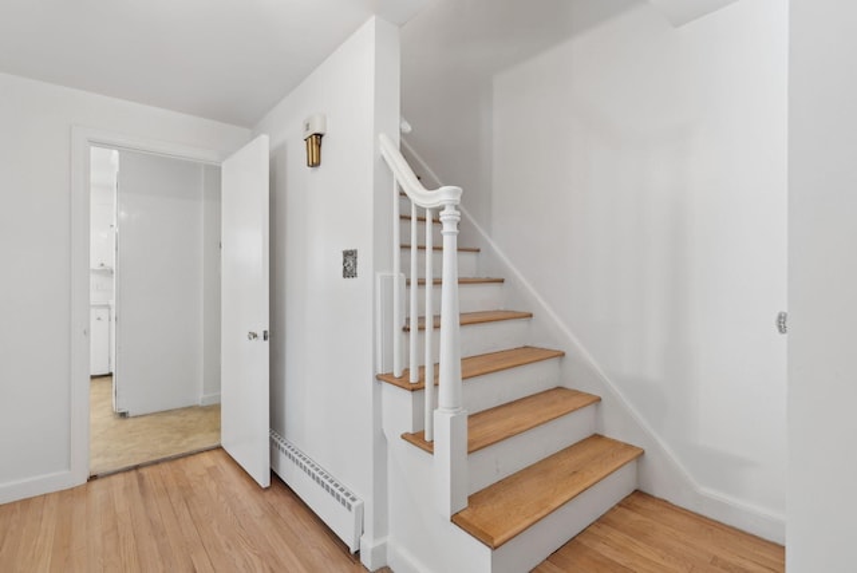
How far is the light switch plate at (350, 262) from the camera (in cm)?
178.5
